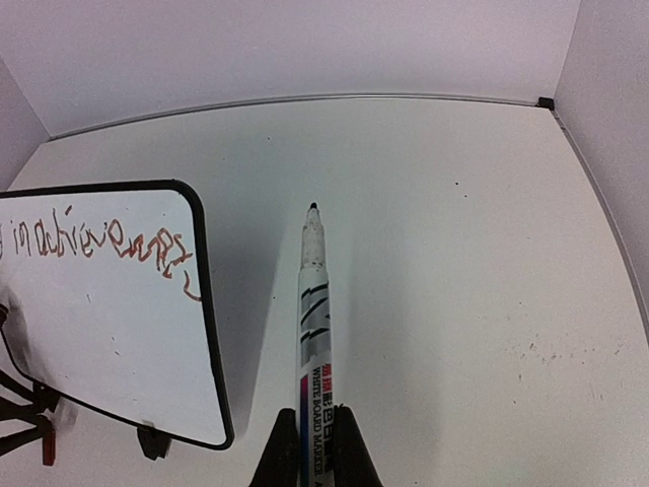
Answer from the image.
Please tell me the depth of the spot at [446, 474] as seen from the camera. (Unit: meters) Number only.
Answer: 0.23
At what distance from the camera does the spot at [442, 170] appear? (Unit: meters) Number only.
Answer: 0.42
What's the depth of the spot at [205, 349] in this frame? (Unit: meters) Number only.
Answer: 0.21
